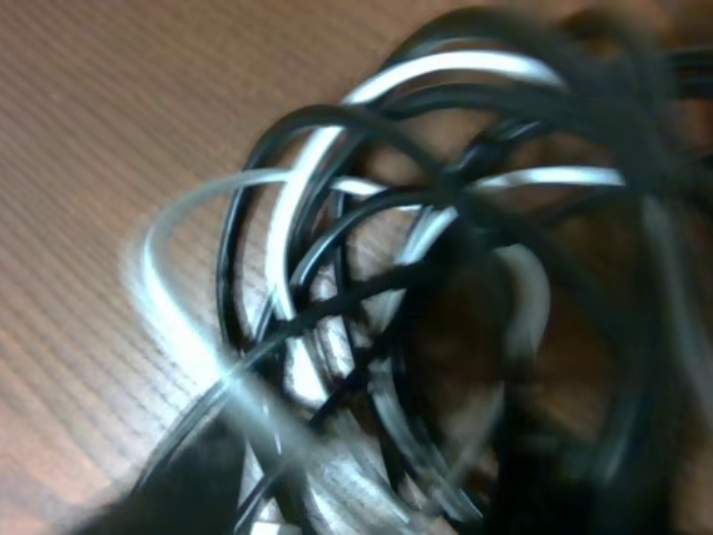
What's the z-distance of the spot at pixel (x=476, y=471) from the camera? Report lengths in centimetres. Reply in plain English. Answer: The range from the camera to the spot at pixel (x=476, y=471) is 11.8 cm.
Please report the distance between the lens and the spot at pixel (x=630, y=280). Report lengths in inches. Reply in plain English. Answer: From the lens, the spot at pixel (x=630, y=280) is about 4.3 in away.
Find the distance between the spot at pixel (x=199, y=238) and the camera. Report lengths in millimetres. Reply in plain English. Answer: Looking through the camera, the spot at pixel (x=199, y=238) is about 140 mm away.
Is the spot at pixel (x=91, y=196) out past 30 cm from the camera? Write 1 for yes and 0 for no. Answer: 0
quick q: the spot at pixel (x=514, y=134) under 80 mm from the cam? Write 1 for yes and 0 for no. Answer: 0
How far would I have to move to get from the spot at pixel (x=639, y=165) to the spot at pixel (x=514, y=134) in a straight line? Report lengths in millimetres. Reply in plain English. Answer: A straight line from the spot at pixel (x=639, y=165) to the spot at pixel (x=514, y=134) would be 27 mm long.
